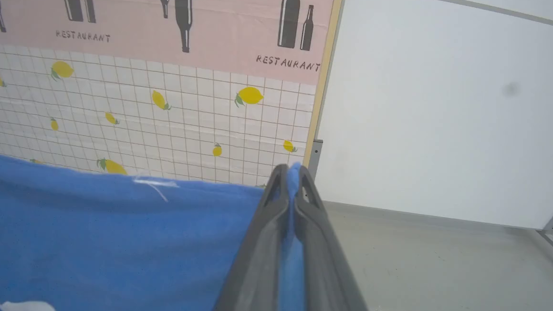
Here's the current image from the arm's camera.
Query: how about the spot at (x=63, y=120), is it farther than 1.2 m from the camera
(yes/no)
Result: No.
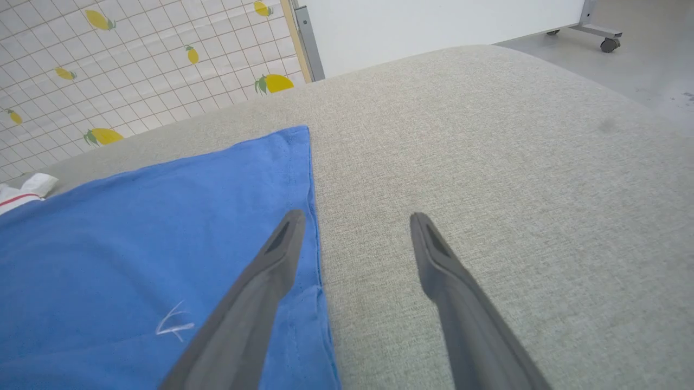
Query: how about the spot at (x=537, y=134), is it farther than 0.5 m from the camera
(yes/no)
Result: No.
